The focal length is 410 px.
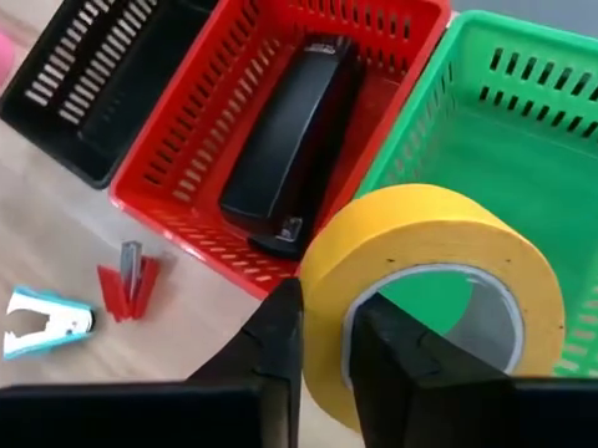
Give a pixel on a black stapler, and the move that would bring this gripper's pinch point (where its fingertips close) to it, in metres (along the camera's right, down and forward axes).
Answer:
[287,142], offset (-0.013, -0.056, 0.075)

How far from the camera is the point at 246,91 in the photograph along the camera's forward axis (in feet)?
0.803

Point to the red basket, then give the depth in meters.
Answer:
[211,146], 0.241 meters

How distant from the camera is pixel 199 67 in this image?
21.1cm

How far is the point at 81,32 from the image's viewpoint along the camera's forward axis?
0.260 metres

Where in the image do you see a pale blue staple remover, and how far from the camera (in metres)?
(46,320), 0.256 metres

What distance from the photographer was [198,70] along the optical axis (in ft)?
0.692

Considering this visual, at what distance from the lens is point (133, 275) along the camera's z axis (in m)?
0.234

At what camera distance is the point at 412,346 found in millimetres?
69

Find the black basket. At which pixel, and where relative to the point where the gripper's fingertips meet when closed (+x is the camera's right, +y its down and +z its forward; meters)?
(86, 86), offset (-0.156, -0.115, 0.167)

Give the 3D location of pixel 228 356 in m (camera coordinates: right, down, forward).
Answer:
(-0.012, 0.022, 0.066)

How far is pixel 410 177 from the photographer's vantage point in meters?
0.205

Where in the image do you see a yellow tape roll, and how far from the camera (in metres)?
(429,269), 0.087 metres

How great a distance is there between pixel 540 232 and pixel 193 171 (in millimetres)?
186

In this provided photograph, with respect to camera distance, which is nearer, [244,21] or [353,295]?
[353,295]

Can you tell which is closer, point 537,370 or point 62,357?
point 537,370

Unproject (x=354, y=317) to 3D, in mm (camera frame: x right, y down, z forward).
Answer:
(12, 20, 88)

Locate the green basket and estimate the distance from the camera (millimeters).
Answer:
(579, 162), 197 millimeters

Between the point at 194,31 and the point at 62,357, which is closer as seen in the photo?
the point at 62,357

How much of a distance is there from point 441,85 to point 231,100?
0.118m

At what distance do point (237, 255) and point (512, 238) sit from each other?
13.9 centimetres

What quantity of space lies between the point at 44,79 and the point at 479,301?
282 millimetres

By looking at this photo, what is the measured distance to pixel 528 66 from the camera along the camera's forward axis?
0.588 feet
